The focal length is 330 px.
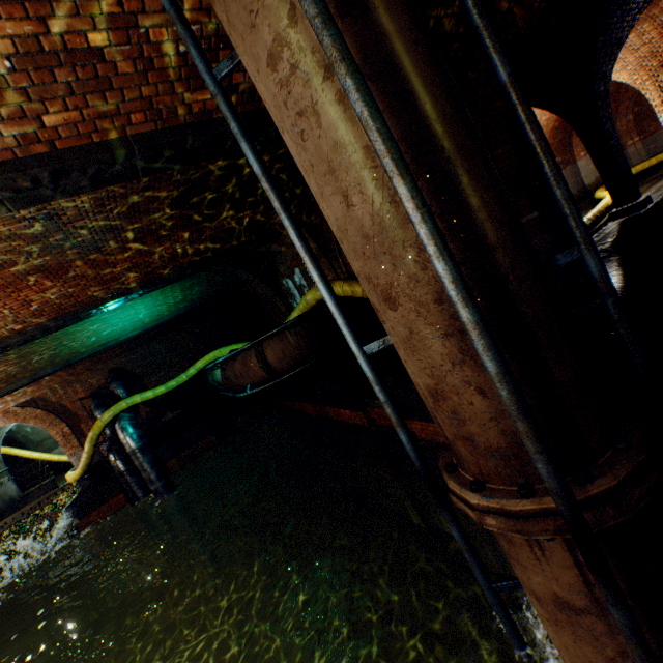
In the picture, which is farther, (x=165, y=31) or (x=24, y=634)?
(x=24, y=634)

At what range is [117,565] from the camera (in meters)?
12.8

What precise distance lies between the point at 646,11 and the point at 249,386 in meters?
14.2

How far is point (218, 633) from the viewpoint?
1028 centimetres

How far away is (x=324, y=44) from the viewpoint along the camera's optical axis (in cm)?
135

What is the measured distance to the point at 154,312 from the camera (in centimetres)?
1168

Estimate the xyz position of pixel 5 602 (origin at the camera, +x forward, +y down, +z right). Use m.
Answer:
(11.41, 9.33, -11.22)

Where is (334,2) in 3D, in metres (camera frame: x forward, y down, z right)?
(1.57, -1.55, 0.01)

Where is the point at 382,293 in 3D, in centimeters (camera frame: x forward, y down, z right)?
(195, -22, 30)

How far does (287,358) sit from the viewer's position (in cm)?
788

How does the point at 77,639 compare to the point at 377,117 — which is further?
the point at 77,639

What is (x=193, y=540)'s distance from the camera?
11406 millimetres

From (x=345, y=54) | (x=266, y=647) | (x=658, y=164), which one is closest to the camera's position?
(x=345, y=54)

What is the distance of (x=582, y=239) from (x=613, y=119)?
79.6ft

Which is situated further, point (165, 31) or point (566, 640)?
point (165, 31)

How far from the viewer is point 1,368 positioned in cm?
920

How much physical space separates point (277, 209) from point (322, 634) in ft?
33.7

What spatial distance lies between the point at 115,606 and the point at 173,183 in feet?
52.0

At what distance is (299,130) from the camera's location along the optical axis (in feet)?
6.04

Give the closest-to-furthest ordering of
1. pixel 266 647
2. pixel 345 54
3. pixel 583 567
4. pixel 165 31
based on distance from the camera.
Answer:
pixel 345 54
pixel 583 567
pixel 165 31
pixel 266 647

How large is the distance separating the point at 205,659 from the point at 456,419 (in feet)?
41.2

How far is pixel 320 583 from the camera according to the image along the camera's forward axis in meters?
9.79

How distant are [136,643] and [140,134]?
51.2ft
